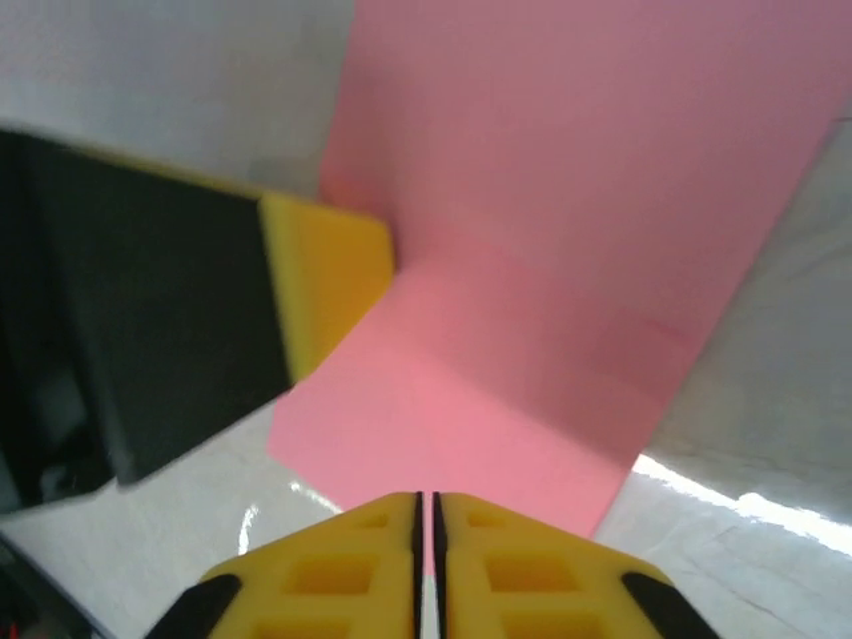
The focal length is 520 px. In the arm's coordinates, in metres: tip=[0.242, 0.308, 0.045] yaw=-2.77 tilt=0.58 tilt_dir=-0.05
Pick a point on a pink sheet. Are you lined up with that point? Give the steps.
Pink sheet: at (581, 167)
Going straight down, the gripper lands at: (505, 439)
Gap right in the picture ≈ 0.015 m
Gap up in the picture ≈ 0.061 m
Picture right, in the arm's axes = (cos(yaw), sin(yaw)) = (cos(-2.77), sin(-2.77)) = (-0.932, -0.363)
Picture up, in the arm's axes = (-sin(yaw), cos(yaw)) = (0.363, -0.932)
Move = gap right × picture right + gap up × picture up = 0.015 × (-0.932, -0.363) + 0.061 × (0.363, -0.932) = (0.008, -0.062) m
New position = tip + move = (0.242, 0.308) + (0.008, -0.062) = (0.250, 0.246) m
Length of the move = √(0.008² + (-0.062)²) = 0.063 m
Lined up (within 0.02 m)? 0.063 ≥ 0.02, so no
